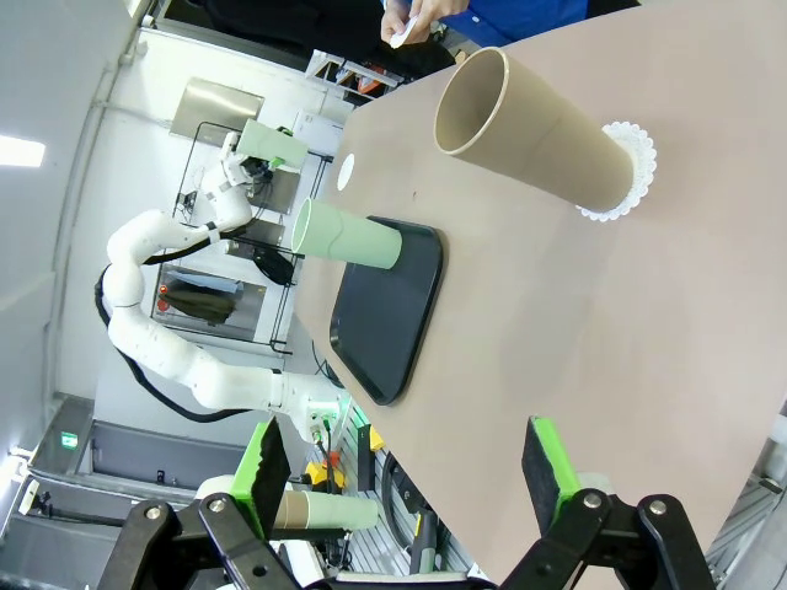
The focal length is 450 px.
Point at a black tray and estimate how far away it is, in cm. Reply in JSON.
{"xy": [384, 306], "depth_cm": 70.5}
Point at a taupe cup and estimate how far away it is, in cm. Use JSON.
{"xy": [501, 122], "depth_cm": 26.2}
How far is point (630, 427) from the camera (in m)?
0.296
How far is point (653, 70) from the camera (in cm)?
31.6
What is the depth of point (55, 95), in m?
2.245
